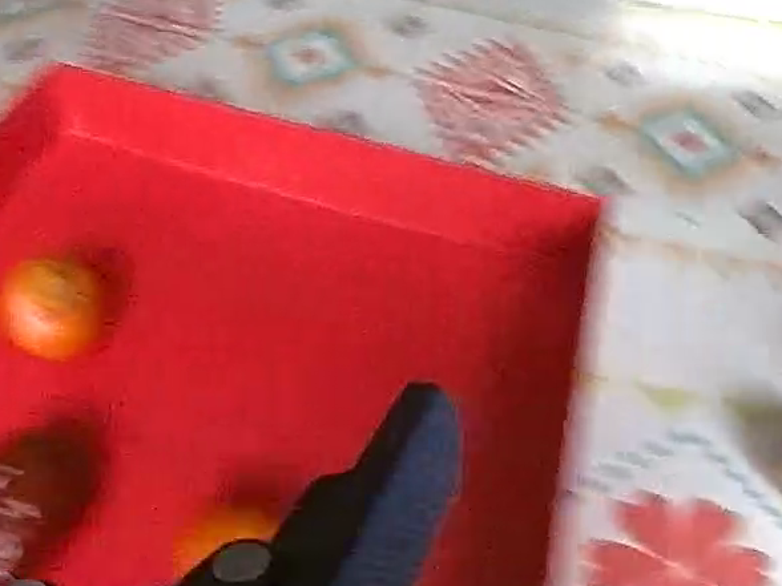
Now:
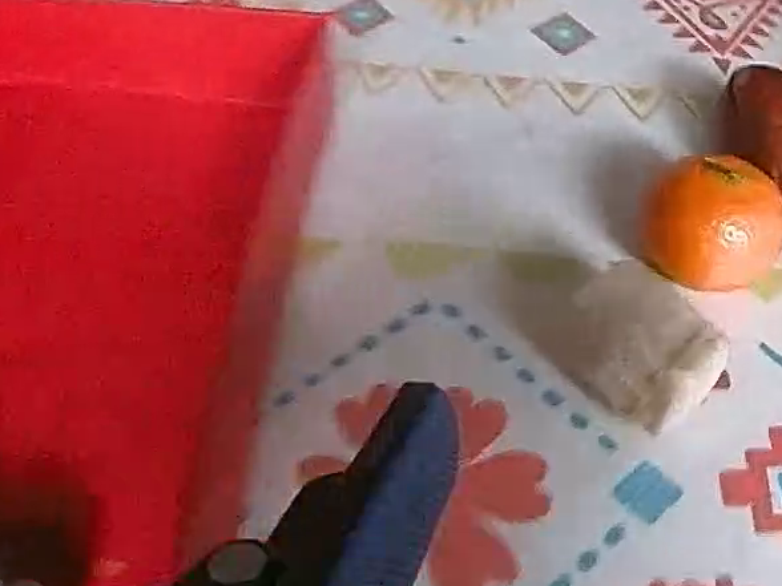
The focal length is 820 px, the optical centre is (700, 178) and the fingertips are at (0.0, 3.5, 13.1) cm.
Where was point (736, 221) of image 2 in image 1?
out of view
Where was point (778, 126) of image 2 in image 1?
out of view
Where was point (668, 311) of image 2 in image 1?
out of view
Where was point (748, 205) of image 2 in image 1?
out of view
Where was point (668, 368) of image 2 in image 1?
out of view
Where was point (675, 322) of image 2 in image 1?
out of view
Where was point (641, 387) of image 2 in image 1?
out of view
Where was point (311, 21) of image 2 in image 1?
[591, 203]
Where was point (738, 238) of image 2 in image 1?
out of view
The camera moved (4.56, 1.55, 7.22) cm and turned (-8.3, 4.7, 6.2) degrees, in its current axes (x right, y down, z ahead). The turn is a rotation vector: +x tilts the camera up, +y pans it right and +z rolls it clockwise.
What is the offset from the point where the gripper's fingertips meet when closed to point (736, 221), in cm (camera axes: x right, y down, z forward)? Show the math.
Same point in image 1: out of view, so can't triangulate
Estimated depth ~ 19.8 cm
Right of the camera = (x - centre x) * depth / focal length = (736 - 700) * 19.8 / 820 = 0.9 cm
Down from the camera = (y - centre y) * depth / focal length = (221 - 178) * 19.8 / 820 = 1.0 cm
From the fingertips = (right, down, depth) - fingertips = (0.9, 1.0, 19.8) - (0.0, 3.5, 13.1) = (0.9, -2.5, 6.7) cm
Would the fingertips close on that exact spot? no
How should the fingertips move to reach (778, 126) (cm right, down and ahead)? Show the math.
Same point in image 1: out of view, so can't triangulate
Estimated depth ~ 22.7 cm
Right of the camera = (x - centre x) * depth / focal length = (778 - 700) * 22.7 / 820 = 2.2 cm
Down from the camera = (y - centre y) * depth / focal length = (126 - 178) * 22.7 / 820 = -1.4 cm
From the fingertips = (right, down, depth) - fingertips = (2.2, -1.4, 22.7) - (0.0, 3.5, 13.1) = (2.2, -4.9, 9.6) cm
Would the fingertips close on that exact spot? no
